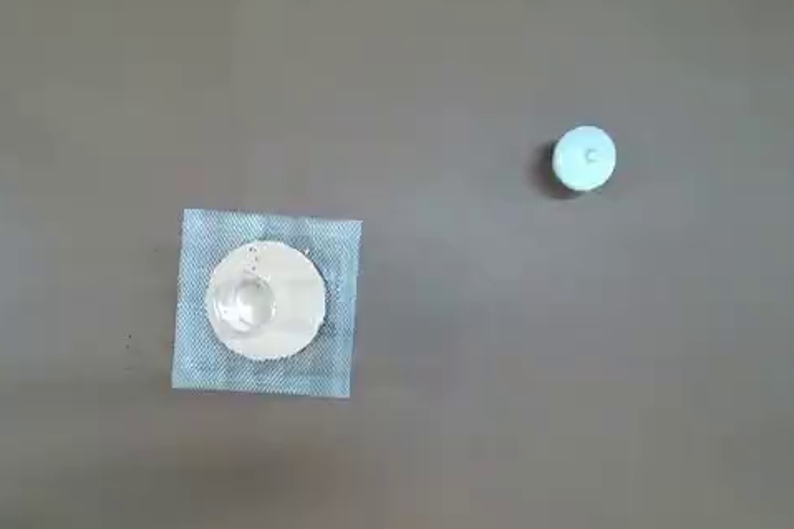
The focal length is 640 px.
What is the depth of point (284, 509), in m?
0.593
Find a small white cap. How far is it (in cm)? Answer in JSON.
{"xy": [585, 155], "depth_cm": 52.9}
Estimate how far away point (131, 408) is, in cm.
58.7
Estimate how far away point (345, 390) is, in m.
0.457
